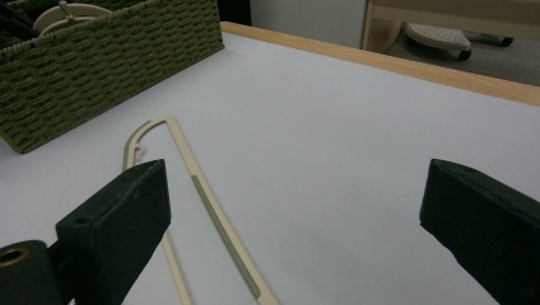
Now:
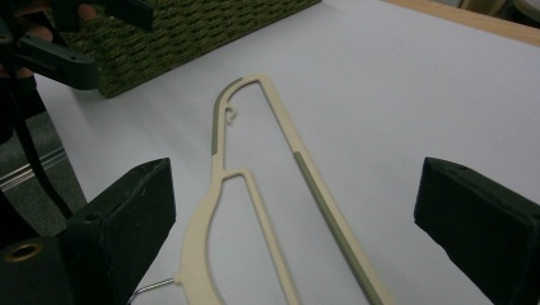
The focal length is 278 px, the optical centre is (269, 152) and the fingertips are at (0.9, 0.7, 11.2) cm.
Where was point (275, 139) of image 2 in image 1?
[177, 167]
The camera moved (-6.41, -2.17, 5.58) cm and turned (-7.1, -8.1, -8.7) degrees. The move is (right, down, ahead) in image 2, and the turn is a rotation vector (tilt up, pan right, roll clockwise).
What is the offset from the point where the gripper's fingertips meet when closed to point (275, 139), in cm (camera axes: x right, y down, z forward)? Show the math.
In image 1: (177, 167)
Lens distortion: small
Corrected for the turn = (177, 167) rotated by (7.1, 8.1, 8.7) degrees = (220, 122)
Parallax in x = 220 − 275 = -55 px
Pixels from centre = 220 − 269 = -49 px
Depth = (focal length × move right − pixels from centre × move ahead) ÷ parallax = (278 × (-6.41) − (-49) × 5.58) ÷ (-55) = (-1781.98 − (-273.42)) ÷ (-55) = -1508.56 ÷ (-55) = 27.4 cm
Right of the camera = (x − centre x) × depth ÷ focal length = (275 − 269) × 27.4 ÷ 278 = 0.6 cm
Down from the camera = (y − centre y) × depth ÷ focal length = (139 − 152) × 27.4 ÷ 278 = -1.3 cm
Offset = (right, down, depth) − fingertips = (0.6, -1.3, 27.4) − (0.9, 0.7, 11.2) = (-0.3, -2.0, 16.2) cm
Between the fingers? no
